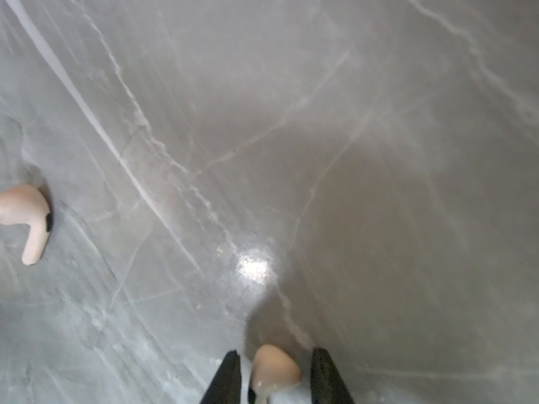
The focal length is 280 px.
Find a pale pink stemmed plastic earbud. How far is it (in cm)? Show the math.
Position in the image: (20, 205)
Opposite edges: (5, 191), (45, 246)
Span in pixels = sqrt((45 - 5)^2 + (246 - 191)^2) = 68 px
Real span ≈ 2.5 cm
Distance from the camera = focal length * real span / span in pixels = 280 * 2.5 / 68 = 10.3 cm
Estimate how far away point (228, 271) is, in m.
0.100
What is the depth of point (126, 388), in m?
0.123
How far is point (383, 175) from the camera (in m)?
0.081
